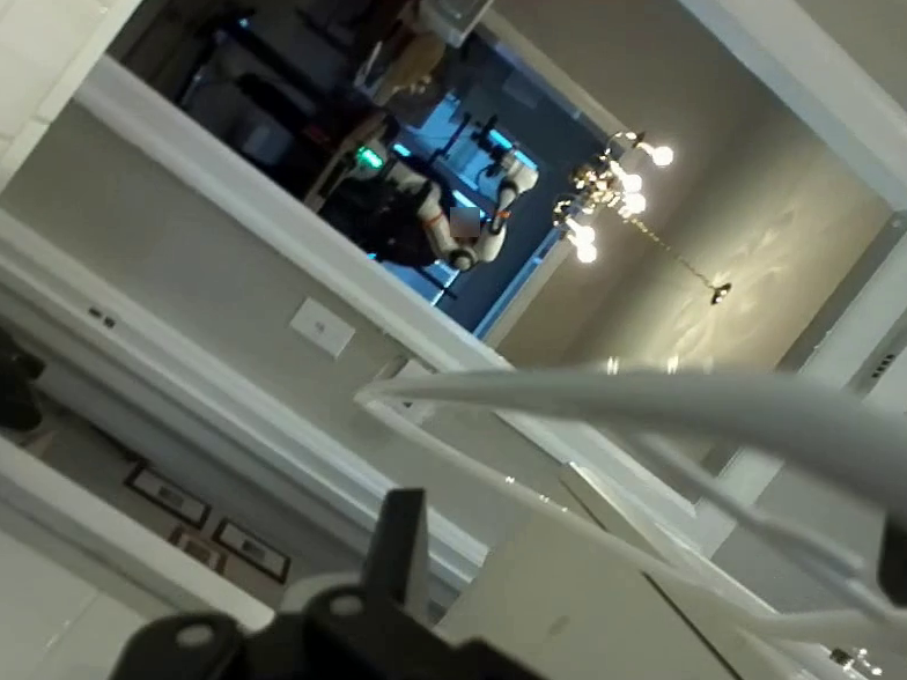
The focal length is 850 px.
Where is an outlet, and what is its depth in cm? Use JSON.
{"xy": [318, 323], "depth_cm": 166.1}
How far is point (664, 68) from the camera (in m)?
4.324
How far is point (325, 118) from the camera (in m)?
3.809
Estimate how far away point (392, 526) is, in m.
0.139
